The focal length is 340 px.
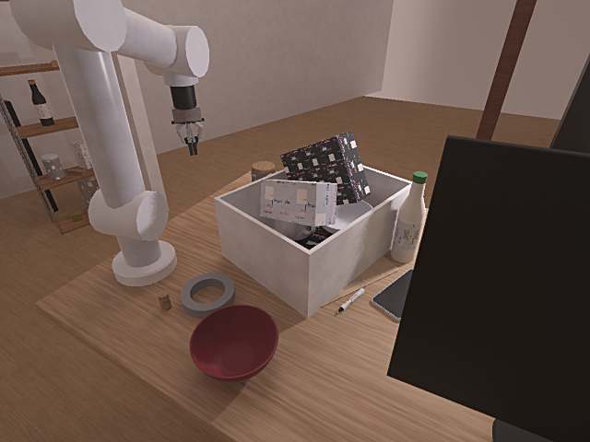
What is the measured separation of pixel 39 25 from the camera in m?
0.520

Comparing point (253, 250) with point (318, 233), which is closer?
point (253, 250)

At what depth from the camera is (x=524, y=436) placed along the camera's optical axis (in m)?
0.502

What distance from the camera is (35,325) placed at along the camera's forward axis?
1456 millimetres

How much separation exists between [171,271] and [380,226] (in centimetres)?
51.1

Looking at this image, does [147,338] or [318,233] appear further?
[318,233]

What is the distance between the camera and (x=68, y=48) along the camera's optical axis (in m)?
0.540

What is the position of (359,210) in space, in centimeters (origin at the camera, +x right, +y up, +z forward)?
(17.6, 2.9, 92.8)

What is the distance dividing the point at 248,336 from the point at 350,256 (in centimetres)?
27.1

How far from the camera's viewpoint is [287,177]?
92.9cm

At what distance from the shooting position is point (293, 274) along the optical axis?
672 mm

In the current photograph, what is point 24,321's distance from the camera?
147.2cm

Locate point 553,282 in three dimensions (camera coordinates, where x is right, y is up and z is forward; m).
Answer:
(0.235, -0.056, 0.307)

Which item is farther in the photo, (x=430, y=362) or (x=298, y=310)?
(x=298, y=310)

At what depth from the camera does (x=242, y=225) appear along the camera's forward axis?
0.737m

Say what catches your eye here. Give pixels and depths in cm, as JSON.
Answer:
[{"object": "bowl", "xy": [234, 343], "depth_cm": 64.6}, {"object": "box", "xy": [330, 167], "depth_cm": 78.8}]

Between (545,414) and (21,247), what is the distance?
94.45 inches

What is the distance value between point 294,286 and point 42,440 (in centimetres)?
105.4
